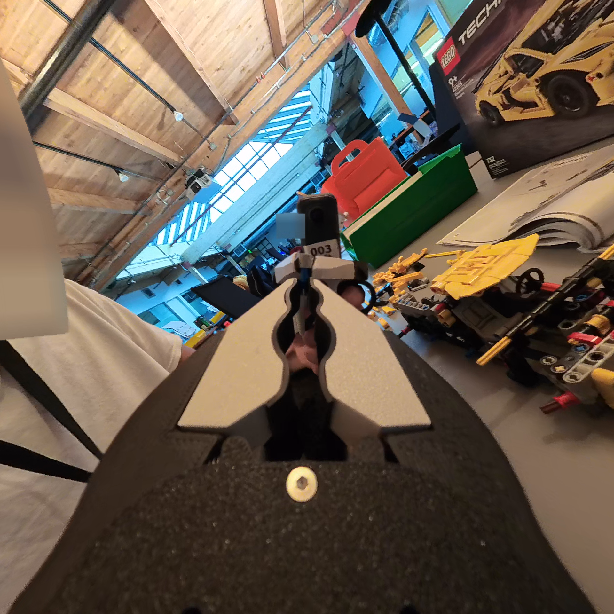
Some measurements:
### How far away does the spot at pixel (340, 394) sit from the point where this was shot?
roughly 0.072 metres

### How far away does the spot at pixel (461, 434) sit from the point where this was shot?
roughly 0.062 metres

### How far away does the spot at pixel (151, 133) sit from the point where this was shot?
roughly 3.775 metres

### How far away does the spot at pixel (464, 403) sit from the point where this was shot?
roughly 0.069 metres

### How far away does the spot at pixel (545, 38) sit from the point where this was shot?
roughly 0.336 metres

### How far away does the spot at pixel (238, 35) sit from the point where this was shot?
roughly 3.434 metres

